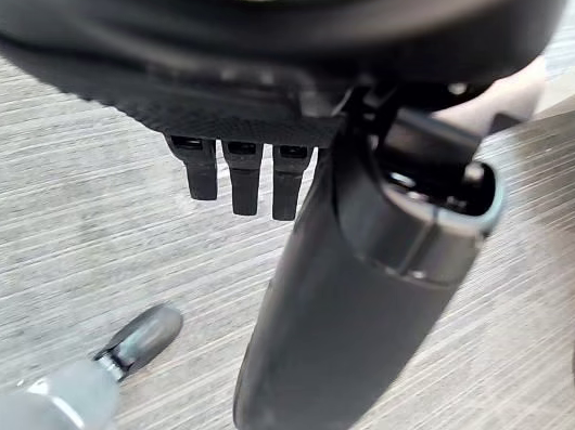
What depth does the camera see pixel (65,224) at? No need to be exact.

It's roughly 57 cm from the lens.

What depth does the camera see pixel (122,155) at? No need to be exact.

It's roughly 62 cm from the lens.

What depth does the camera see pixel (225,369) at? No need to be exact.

It's roughly 59 cm from the lens.

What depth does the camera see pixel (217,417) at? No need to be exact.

It's roughly 57 cm from the lens.

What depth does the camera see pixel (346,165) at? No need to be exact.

It's roughly 6 cm from the lens.

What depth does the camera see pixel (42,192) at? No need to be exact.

It's roughly 58 cm from the lens.

